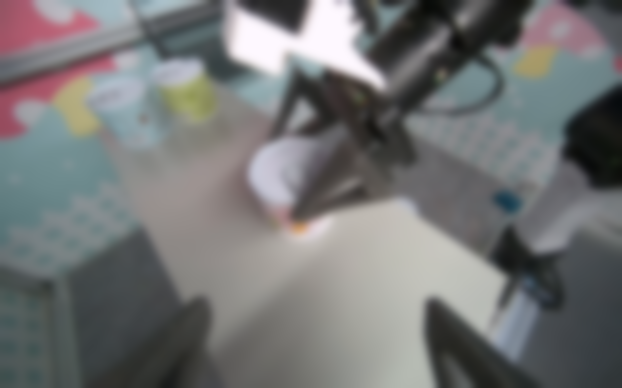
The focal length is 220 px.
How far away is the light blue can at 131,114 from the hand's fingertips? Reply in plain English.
332 mm in a straight line.

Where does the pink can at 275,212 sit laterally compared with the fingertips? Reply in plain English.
Approximately 31 mm left.

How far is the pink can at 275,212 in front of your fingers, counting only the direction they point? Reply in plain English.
I'd say 95 mm.

